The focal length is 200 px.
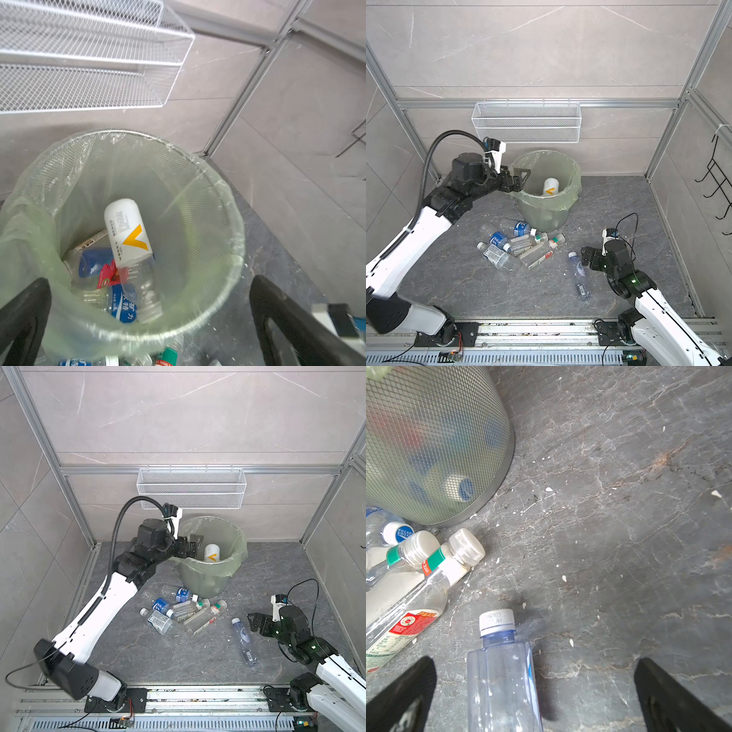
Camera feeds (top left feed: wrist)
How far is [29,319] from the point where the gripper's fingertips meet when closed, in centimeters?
4.9

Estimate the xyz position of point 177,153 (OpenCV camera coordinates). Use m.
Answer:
(-0.012, -0.047, 0.343)

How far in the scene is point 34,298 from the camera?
76 mm

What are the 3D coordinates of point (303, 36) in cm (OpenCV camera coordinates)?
(32.8, -38.2, 61.1)

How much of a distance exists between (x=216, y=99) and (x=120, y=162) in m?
0.478

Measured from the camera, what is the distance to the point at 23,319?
7.0 cm

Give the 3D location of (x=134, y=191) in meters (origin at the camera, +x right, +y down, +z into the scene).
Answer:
(-0.100, 0.016, 0.406)

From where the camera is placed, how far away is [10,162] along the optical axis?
40.6cm

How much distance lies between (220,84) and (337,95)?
0.299 meters

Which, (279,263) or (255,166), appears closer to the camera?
(279,263)

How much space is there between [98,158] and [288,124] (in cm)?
61.4

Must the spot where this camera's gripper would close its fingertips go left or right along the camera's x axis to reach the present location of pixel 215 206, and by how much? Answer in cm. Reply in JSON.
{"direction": "right", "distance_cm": 6.1}

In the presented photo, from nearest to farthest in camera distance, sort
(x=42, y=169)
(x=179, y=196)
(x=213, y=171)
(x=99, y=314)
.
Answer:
(x=99, y=314) → (x=42, y=169) → (x=213, y=171) → (x=179, y=196)

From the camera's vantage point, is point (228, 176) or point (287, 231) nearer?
point (287, 231)

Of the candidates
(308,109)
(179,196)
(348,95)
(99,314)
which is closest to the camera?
(99,314)

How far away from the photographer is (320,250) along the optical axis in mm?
719

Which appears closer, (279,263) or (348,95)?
(348,95)

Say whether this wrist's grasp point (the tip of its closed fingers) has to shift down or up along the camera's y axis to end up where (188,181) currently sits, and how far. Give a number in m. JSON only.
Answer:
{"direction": "up", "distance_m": 0.050}

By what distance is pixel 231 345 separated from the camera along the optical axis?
47.5 centimetres

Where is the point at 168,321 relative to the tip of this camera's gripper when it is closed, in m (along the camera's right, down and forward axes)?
(0.001, 0.069, 0.094)

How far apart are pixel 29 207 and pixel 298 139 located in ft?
2.370

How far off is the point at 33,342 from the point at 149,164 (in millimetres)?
300

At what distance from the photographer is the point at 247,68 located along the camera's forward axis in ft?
2.236

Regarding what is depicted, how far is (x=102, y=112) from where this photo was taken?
46.6 cm

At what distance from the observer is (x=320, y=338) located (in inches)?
2.78

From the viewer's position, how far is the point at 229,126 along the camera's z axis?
83.4 centimetres

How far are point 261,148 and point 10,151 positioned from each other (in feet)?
2.466
